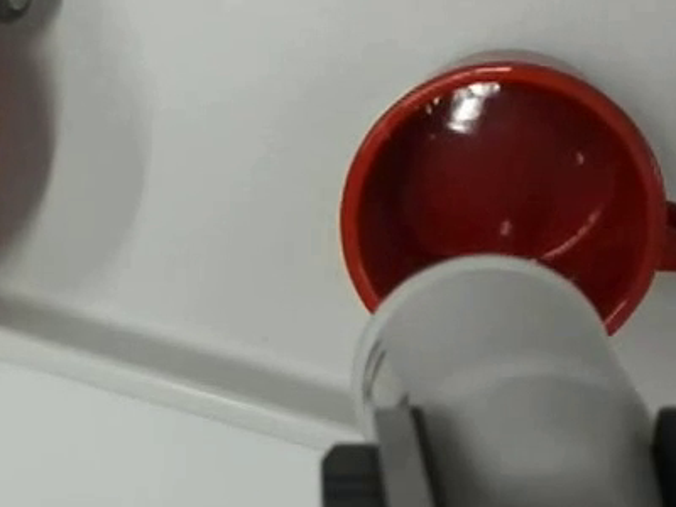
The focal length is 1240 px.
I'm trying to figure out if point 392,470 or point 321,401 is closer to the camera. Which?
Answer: Out of point 392,470 and point 321,401, closest to the camera is point 392,470.
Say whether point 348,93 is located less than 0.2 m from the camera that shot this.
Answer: no
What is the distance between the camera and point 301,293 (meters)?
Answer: Along the camera's viewing axis, point 301,293 is 0.457 m out.
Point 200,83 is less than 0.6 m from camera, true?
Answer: yes
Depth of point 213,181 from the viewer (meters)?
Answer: From where the picture was taken, point 213,181 is about 0.451 m away.
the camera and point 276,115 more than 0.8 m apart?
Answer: no
